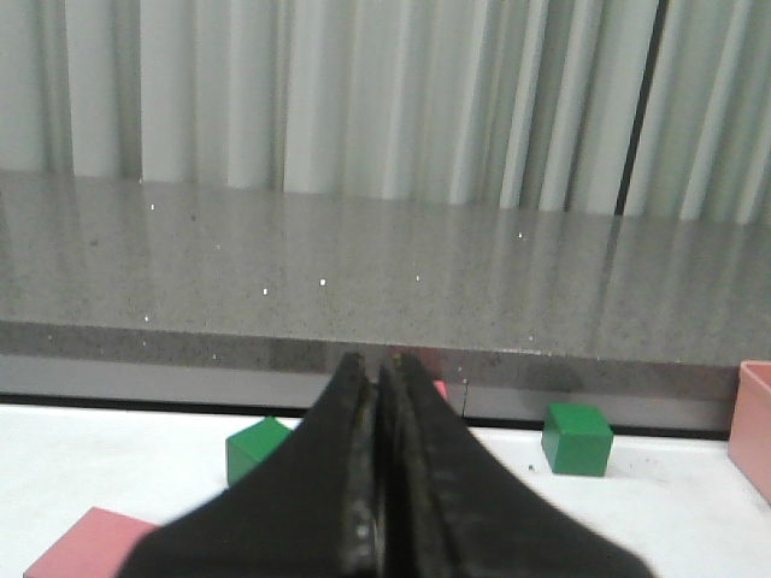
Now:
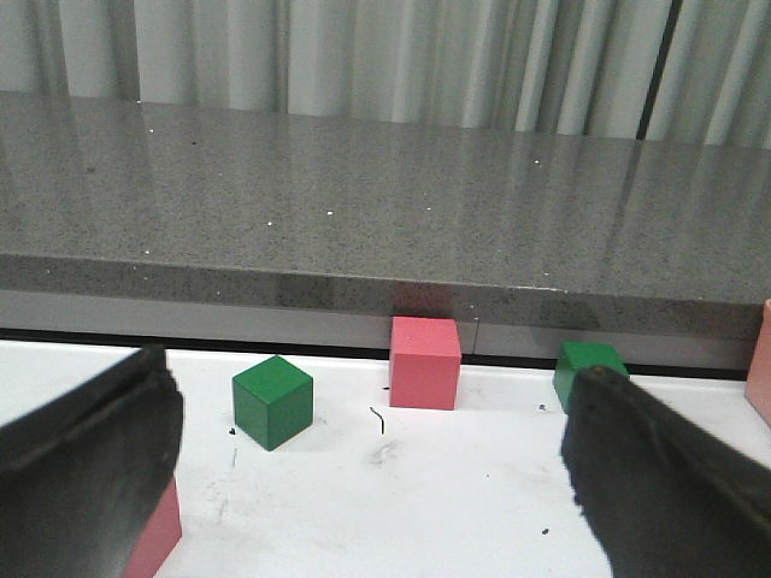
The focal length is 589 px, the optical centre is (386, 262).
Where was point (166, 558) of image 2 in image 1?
out of view
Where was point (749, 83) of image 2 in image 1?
[718, 162]
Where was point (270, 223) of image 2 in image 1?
[265, 291]
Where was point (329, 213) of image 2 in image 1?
[322, 282]
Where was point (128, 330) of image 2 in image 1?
[124, 394]
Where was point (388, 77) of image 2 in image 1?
[379, 157]
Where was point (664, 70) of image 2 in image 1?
[637, 151]
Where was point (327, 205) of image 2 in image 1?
[320, 274]
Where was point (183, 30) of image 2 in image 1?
[186, 115]
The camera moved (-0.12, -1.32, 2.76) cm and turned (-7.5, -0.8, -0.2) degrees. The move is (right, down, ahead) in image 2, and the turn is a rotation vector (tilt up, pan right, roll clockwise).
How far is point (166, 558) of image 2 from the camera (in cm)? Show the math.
In image 1: out of view, so can't triangulate
Depth by eye ≈ 39.2 cm
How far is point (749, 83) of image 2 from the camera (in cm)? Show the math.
In image 1: (718, 162)
Lens distortion: small
Corrected for the turn = (718, 162) rotated by (7.5, 0.8, 0.2) degrees = (740, 80)
Parallax in x = 740 − 749 = -9 px, too small to triangulate
Depth by eye ≈ 110.8 cm
